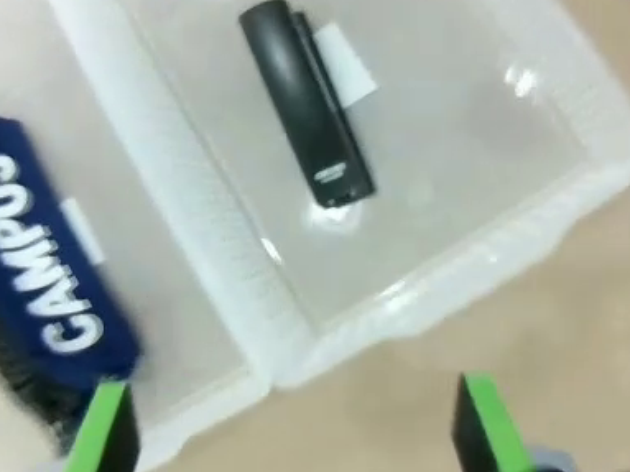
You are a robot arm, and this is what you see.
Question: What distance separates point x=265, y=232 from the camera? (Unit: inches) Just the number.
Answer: 14.0

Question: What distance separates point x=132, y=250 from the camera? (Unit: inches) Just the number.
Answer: 14.8

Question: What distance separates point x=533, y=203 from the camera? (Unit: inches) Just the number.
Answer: 12.7

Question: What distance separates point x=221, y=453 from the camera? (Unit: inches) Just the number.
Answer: 14.4

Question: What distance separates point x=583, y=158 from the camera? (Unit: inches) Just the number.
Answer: 12.3

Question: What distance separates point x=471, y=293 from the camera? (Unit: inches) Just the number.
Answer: 10.3

